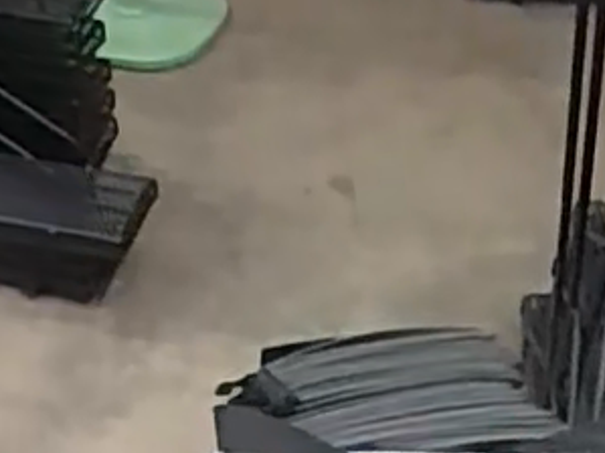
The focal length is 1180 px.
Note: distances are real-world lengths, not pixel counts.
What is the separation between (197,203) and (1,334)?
1.201 feet

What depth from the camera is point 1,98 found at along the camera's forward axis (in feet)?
5.033

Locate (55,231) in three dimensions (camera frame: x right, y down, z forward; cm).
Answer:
(-31.8, 0.7, 150.2)

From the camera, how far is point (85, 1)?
1581mm

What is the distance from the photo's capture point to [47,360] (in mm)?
1468

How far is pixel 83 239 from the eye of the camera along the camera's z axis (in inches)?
58.88

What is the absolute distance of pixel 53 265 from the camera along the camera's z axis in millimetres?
1551

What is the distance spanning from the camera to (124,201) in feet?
5.212

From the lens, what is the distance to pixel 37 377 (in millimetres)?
1453

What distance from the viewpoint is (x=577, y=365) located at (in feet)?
3.884

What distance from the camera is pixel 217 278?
1.653 meters

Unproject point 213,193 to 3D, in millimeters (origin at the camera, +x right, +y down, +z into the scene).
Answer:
(-132, -48, 1730)

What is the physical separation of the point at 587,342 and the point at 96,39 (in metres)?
0.842

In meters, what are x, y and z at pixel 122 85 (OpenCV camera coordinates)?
(-0.300, -0.231, 1.957)
